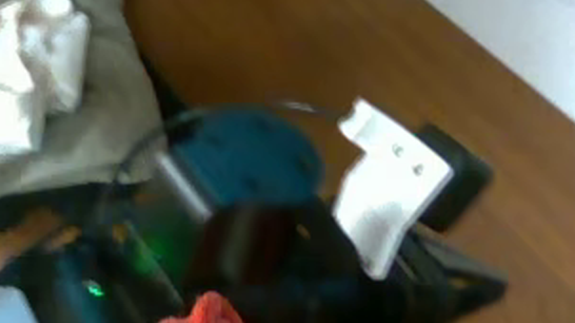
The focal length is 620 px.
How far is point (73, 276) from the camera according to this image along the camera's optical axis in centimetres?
26.3

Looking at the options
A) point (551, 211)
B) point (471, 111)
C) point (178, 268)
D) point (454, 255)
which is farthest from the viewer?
point (471, 111)

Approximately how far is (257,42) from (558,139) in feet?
1.135

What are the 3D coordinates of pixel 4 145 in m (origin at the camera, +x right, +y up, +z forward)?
(-0.284, 0.016, 0.588)

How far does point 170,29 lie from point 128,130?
0.611 feet

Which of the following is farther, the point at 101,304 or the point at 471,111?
the point at 471,111

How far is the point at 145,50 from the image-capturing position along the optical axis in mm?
742

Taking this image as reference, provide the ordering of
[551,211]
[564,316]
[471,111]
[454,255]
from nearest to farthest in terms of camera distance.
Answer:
[454,255] → [564,316] → [551,211] → [471,111]

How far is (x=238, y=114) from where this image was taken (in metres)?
0.271

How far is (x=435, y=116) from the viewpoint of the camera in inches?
27.56

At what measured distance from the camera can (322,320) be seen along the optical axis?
304mm

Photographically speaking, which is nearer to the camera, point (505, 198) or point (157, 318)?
point (157, 318)

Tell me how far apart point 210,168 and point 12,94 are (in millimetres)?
422

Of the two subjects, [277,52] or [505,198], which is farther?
[277,52]

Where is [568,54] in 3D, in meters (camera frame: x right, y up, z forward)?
(0.282, 0.111, 0.671)

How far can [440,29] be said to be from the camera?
776 mm

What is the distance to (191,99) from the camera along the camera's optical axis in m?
0.702

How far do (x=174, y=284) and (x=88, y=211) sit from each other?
385 mm

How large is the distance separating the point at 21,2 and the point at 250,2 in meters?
0.292

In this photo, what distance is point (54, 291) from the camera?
9.90 inches

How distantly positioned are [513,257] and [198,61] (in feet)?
1.301

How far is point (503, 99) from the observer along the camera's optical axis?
71.7cm

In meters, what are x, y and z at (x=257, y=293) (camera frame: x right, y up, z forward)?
(-0.014, -0.059, 0.280)
